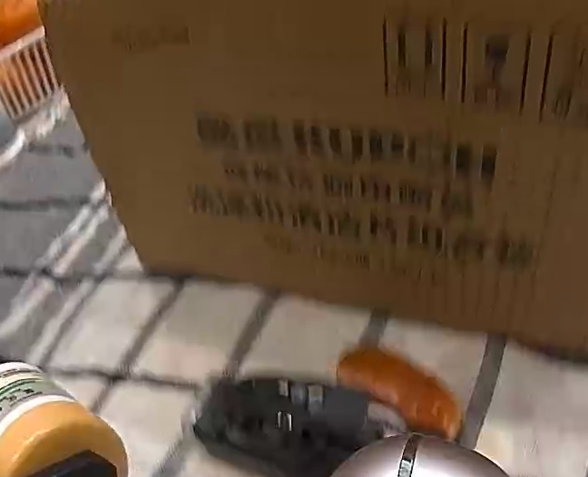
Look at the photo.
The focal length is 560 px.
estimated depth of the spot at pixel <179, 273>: 27 centimetres.
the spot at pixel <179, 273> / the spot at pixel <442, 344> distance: 13 centimetres.
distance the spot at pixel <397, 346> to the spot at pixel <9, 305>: 22 centimetres.
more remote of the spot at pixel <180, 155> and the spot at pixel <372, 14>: The spot at pixel <180, 155>.
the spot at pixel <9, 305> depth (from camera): 29 centimetres.
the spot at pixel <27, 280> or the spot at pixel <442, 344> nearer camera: The spot at pixel <442, 344>.
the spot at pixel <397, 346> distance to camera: 22 centimetres.
